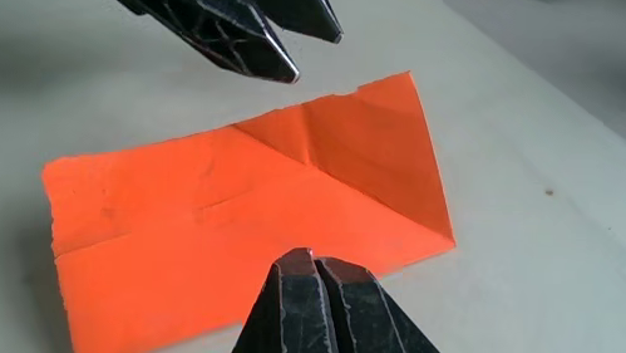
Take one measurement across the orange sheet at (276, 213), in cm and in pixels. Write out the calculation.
Physical size ≈ 14.8 cm
Edges: (58, 268), (438, 174)
Size in pixels = √((438 - 58)² + (268 - 174)²) = 391 px
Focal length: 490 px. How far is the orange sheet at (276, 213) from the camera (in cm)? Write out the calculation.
Distance from the camera = focal length × physical size / size in pixels = 490 × 14.8 / 391 = 18.5 cm
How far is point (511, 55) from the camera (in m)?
0.291
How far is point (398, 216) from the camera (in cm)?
20.2
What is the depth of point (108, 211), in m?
0.179
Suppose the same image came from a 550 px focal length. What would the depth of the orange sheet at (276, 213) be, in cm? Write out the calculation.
Distance from the camera = focal length × physical size / size in pixels = 550 × 14.8 / 391 = 20.8 cm
